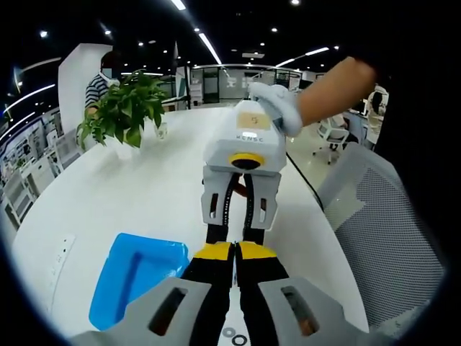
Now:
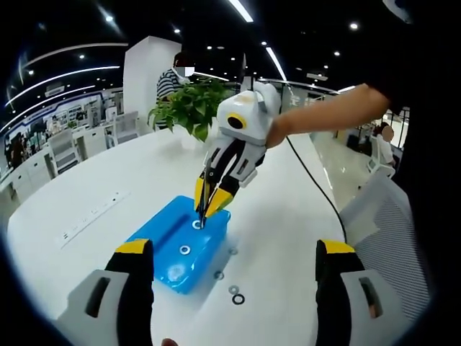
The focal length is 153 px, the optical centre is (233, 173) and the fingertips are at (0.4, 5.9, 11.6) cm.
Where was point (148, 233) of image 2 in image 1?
[105, 294]
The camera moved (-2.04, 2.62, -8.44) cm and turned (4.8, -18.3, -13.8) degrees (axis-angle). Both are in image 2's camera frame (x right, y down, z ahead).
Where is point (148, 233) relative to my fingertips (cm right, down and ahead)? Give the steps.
In image 1: (105, 294)
Lens distortion: too large to triangulate
Depth by eye: about 22.5 cm
Right of the camera: about -15.1 cm
Down from the camera: about 10.5 cm
Offset = (right, down, depth) - fingertips = (-15.1, 10.5, 22.5) - (0.4, 5.9, 11.6) = (-15.5, 4.6, 10.9) cm
If I closed now, would that point be between the fingertips? no
